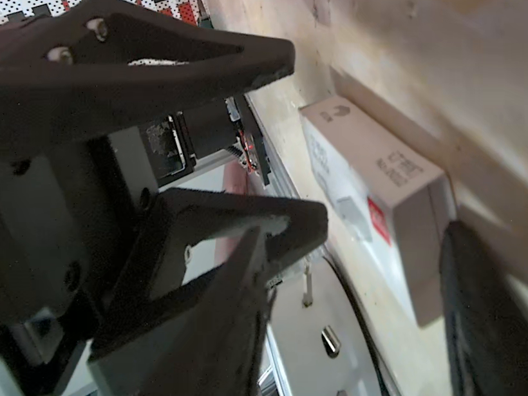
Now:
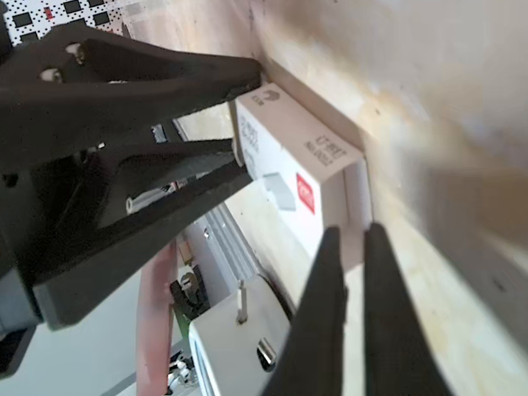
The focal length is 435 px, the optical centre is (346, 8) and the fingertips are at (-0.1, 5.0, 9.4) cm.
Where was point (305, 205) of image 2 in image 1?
[380, 235]
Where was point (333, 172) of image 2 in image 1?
[407, 193]
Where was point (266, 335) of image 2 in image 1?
[330, 322]
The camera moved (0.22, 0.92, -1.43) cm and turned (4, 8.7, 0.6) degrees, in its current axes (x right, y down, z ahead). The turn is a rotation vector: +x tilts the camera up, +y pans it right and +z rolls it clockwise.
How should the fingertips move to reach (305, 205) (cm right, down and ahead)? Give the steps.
Match in image 1: (380, 235)
Lens distortion: small
Without the rotation = (380, 235) rotated by (-4, -8.7, -0.6) degrees = (316, 275)
Parallax in y = 275 − 205 = 70 px
Pixels from centre = 275 − 8 = 267 px
Depth = (focal length × move down − pixels from centre × move ahead) ÷ parallax = (435 × 0.92 − 267 × (-1.43)) ÷ 70 = (400.2 − (-381.81)) ÷ 70 = 782.01 ÷ 70 = 11.2 cm
Right of the camera ≈ -1.1 cm
Down from the camera ≈ 4.8 cm
Offset = (right, down, depth) − fingertips = (-1.1, 4.8, 11.2) − (-0.1, 5.0, 9.4) = (-1.0, -0.2, 1.8) cm
Between the fingers? no
